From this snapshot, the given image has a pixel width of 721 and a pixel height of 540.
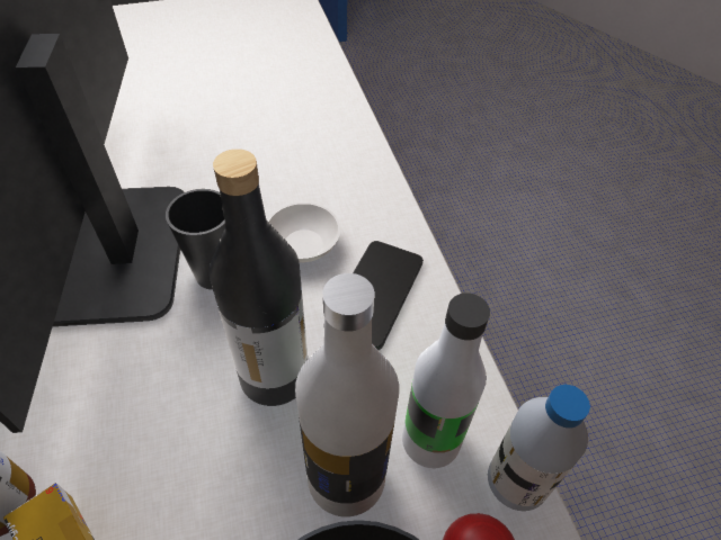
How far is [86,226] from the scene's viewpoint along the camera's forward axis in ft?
2.488

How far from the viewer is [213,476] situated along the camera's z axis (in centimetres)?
57.1

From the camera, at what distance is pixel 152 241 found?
2.446ft

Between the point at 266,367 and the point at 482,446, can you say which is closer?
the point at 266,367

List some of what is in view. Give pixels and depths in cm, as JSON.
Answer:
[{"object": "cup", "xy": [197, 218], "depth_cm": 68.7}, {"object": "bottle", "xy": [447, 385], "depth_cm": 46.3}]

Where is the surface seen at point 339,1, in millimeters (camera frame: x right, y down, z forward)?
(-87, -1118, 2444)

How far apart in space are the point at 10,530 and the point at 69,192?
32.2cm

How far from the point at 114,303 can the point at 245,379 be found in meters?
0.209

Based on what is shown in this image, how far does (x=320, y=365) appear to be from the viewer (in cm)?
39.1

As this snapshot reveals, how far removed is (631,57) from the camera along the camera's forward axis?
256.4cm

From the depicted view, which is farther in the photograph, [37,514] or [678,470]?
[678,470]

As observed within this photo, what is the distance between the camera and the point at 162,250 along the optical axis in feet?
2.416

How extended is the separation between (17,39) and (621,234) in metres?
1.799

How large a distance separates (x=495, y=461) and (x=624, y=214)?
1.642 meters

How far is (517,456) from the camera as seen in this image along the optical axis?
48.9 centimetres

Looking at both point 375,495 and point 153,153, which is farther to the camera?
point 153,153

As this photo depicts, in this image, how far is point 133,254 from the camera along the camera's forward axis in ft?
2.394

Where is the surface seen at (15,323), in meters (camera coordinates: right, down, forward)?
(-0.288, 0.045, 0.489)
